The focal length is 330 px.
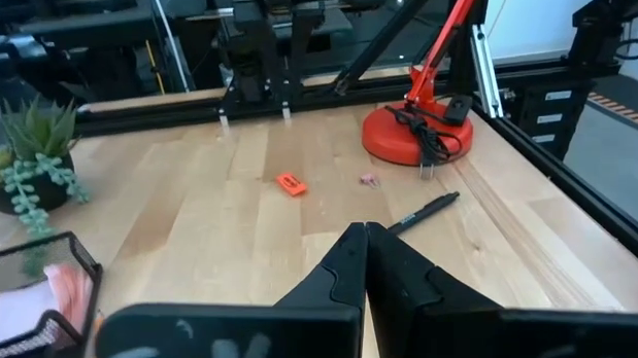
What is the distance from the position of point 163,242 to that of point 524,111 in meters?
0.616

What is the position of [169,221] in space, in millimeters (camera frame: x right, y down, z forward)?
(-166, 48, 372)

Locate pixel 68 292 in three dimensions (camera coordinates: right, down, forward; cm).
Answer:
(-20.5, 9.3, 27.3)

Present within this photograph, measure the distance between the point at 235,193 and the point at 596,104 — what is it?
2.725 m

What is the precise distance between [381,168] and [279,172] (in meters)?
0.130

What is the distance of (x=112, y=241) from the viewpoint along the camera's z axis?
1.159ft

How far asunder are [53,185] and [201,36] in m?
0.566

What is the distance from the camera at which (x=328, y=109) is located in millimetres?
580

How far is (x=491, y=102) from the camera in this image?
0.499m

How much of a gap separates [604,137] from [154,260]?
2.383 m

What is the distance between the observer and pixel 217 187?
416mm

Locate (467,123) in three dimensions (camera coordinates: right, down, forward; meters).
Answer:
(0.194, -0.072, 0.431)

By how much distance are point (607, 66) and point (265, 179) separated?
62.4 cm

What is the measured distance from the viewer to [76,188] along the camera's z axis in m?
0.400

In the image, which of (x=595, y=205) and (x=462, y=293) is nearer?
(x=462, y=293)

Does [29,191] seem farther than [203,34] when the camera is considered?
No

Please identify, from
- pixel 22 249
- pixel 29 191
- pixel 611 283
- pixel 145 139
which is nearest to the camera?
pixel 611 283

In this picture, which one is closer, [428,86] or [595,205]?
[595,205]

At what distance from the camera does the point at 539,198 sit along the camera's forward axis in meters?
0.343

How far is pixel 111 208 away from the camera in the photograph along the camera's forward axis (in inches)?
15.88

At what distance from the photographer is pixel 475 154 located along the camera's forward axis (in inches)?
16.54

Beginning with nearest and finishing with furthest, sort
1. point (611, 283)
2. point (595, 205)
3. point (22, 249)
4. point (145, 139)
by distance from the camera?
point (611, 283)
point (22, 249)
point (595, 205)
point (145, 139)

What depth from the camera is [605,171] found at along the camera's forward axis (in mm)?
1608
